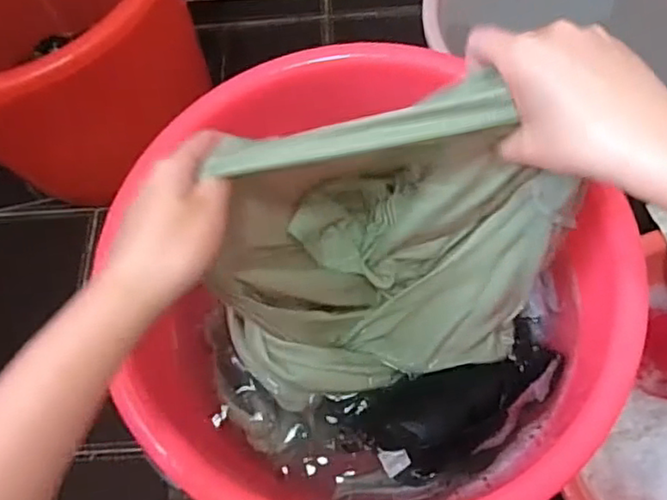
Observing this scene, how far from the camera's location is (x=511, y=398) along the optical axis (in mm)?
449

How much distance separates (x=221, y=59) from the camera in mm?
965

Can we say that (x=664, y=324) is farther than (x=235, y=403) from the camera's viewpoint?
Yes

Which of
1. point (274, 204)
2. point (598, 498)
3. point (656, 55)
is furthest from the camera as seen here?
point (656, 55)

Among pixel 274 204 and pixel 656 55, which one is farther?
pixel 656 55

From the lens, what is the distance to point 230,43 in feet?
3.148

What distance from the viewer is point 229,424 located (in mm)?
471

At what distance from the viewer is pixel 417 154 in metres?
0.400

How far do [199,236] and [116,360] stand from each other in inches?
2.78

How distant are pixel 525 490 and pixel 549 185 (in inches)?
7.26

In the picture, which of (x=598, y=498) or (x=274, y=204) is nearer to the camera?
(x=274, y=204)

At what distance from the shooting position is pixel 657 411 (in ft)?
2.049

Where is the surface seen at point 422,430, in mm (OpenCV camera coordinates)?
(64, 127, 439)

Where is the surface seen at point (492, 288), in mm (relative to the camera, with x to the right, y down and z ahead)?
(116, 27, 443)

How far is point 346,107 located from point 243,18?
0.543m

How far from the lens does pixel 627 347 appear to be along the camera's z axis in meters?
0.378

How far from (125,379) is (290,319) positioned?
11.1cm

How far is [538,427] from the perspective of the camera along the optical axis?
440 mm

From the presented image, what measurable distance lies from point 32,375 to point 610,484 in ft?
1.820

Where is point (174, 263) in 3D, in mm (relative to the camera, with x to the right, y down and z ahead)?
(-76, 6, 314)

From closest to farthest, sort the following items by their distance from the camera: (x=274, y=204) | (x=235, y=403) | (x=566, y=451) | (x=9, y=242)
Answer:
(x=566, y=451) → (x=274, y=204) → (x=235, y=403) → (x=9, y=242)

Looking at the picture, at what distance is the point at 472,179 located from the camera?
1.258 feet

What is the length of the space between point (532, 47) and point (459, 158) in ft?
0.303
